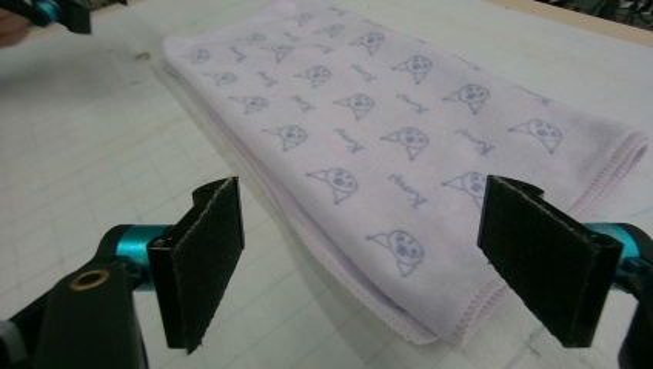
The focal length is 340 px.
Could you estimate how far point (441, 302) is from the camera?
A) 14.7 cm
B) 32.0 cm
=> A)
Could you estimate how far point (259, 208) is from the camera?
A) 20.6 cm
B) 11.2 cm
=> A)
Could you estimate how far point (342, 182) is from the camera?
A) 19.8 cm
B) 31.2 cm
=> A)
